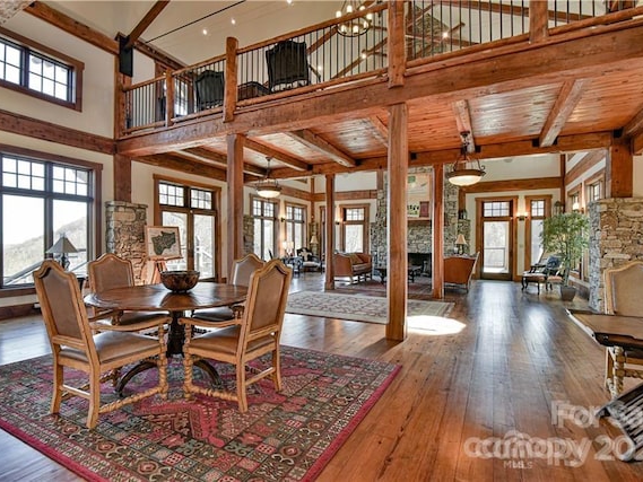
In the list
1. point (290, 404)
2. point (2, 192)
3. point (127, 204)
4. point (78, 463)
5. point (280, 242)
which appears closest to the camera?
point (78, 463)

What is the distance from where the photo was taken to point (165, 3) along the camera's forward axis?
6.40 meters

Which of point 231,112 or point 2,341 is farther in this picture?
point 231,112

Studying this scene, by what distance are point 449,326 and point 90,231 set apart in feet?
20.8

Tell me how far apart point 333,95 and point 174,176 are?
498 centimetres

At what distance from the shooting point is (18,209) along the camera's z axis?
519cm

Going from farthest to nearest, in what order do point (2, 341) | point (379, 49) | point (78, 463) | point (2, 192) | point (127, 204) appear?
point (379, 49) > point (127, 204) > point (2, 192) > point (2, 341) > point (78, 463)

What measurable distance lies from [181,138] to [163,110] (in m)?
1.98

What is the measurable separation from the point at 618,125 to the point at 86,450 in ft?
24.6

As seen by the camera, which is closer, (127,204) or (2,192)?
(2,192)

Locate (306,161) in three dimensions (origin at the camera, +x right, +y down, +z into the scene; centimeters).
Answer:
(-35, -185, 802)

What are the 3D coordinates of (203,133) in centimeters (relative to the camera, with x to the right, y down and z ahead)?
(-187, -170, 538)

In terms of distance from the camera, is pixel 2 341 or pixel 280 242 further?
pixel 280 242

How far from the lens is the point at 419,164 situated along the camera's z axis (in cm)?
719

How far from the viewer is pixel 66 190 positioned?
5835 millimetres

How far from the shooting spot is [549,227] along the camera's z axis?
25.0ft

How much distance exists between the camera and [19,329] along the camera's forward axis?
446cm

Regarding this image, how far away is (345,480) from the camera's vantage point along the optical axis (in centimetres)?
172

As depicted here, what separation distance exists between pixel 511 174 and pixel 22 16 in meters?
11.9

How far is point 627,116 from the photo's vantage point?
5022 millimetres

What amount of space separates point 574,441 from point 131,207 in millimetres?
7174

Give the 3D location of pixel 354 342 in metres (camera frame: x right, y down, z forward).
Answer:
(0.38, 1.19, 4.03)

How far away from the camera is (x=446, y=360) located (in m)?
3.46
